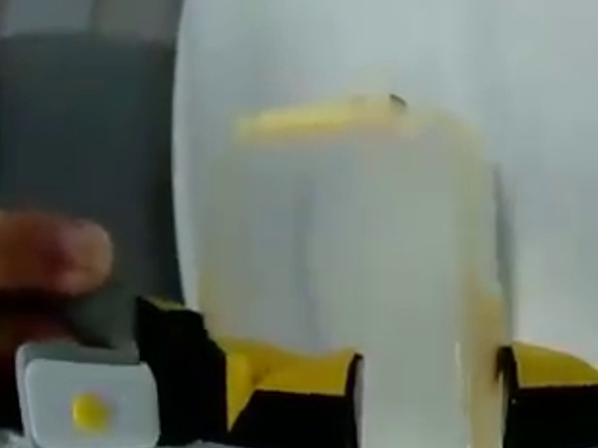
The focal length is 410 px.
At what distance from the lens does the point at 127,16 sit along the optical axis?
29.2 cm

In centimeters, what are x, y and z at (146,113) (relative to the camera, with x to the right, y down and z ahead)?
(-12.6, -8.0, 30.7)

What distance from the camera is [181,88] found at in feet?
0.908

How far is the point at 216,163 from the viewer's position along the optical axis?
26.0cm

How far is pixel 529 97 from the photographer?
152 millimetres

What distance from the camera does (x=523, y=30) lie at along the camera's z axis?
14.8 centimetres

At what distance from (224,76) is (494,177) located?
0.579ft

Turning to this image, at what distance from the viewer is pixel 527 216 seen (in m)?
0.160

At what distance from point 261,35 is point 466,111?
13.5 centimetres

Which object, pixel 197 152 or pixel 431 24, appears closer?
pixel 431 24

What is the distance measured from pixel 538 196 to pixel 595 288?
0.165 feet

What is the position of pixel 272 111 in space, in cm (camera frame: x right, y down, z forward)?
(-1.6, -6.3, 23.0)

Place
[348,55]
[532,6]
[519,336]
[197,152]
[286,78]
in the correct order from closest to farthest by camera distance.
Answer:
[532,6]
[519,336]
[348,55]
[286,78]
[197,152]

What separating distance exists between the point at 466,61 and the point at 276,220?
13.4cm

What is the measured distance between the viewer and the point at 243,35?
240 mm

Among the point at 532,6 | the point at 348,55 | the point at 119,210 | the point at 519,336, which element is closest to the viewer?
the point at 532,6

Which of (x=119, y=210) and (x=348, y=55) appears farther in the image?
(x=119, y=210)

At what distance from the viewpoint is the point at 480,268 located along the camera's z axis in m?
0.173

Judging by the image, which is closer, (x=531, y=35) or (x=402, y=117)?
(x=531, y=35)

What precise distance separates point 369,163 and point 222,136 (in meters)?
0.105

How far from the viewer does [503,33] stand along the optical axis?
6.04 inches

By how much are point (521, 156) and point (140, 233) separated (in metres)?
0.274

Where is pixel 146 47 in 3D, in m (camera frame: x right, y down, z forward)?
(-0.134, -0.134, 0.302)
